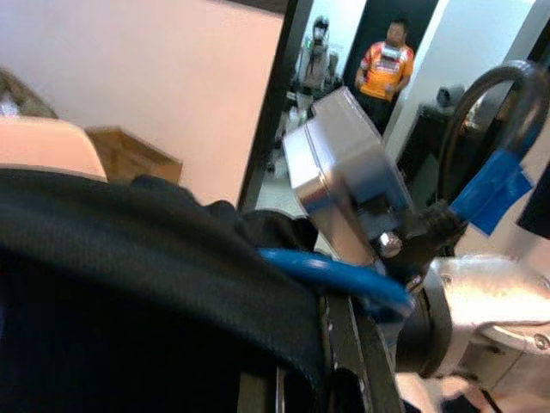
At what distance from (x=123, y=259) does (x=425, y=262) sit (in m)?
0.078

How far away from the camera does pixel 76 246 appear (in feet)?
0.238

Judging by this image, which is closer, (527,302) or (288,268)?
(288,268)

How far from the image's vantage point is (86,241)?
74mm

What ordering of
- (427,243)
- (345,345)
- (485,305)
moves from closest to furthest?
(345,345), (427,243), (485,305)

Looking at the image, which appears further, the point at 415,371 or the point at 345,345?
the point at 415,371

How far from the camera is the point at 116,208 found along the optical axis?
0.266 feet

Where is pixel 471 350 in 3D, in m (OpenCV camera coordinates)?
(0.089, 0.067, 0.160)

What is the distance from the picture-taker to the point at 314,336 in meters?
0.071

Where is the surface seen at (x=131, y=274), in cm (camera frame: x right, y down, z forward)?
(-3.0, 1.4, 7.0)

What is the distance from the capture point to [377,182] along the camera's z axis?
0.095 meters

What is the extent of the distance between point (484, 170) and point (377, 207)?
42 millimetres

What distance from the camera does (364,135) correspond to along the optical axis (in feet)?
0.329

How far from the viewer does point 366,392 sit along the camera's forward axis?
0.206ft

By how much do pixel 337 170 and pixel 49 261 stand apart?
0.073 metres

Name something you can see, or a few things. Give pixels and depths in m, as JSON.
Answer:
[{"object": "blue strip", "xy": [335, 270], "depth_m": 0.079}]

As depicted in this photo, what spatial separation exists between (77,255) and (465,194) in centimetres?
11.2

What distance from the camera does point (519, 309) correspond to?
0.518 feet
